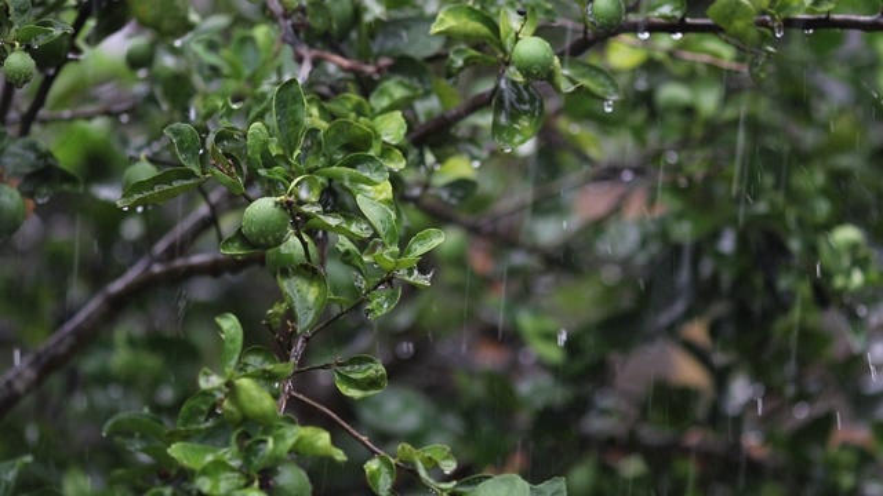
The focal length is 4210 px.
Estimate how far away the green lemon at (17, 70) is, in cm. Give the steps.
Opposite edges: (6, 80), (31, 56)
True size ≈ 2.3 cm
Size in the image = √((31 - 6)² + (80 - 56)²) = 35 px
Distance = focal length × true size / size in the image = 4210 × 2.3 / 35 = 276.7 cm
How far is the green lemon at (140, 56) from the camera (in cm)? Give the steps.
Opposite edges: (139, 38), (139, 69)
True size ≈ 2.4 cm
Size in the image = 69 - 38 = 31 px
Distance = focal length × true size / size in the image = 4210 × 2.4 / 31 = 325.9 cm
